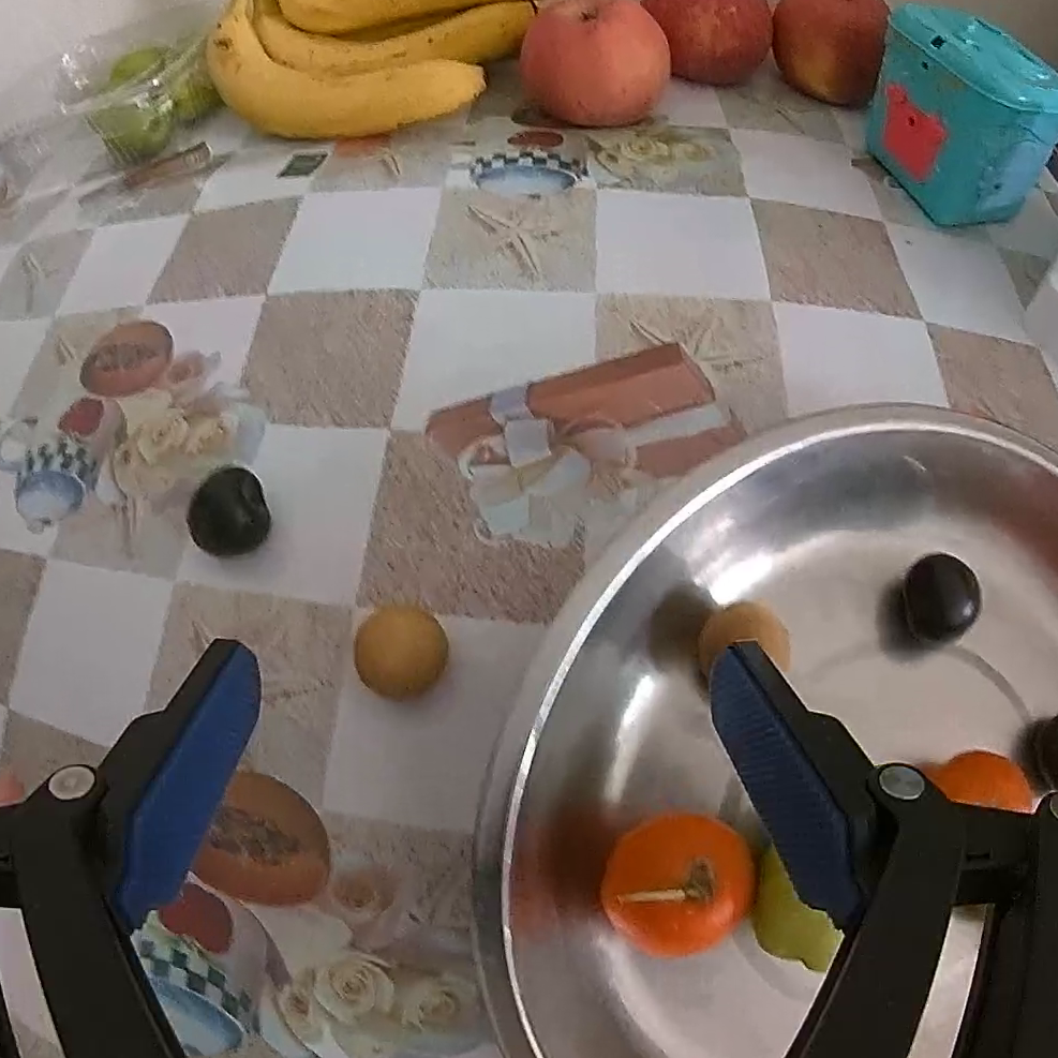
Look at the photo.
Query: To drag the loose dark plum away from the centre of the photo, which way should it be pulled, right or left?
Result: left
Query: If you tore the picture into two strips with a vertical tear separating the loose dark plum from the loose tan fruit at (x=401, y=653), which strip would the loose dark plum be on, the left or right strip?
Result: left
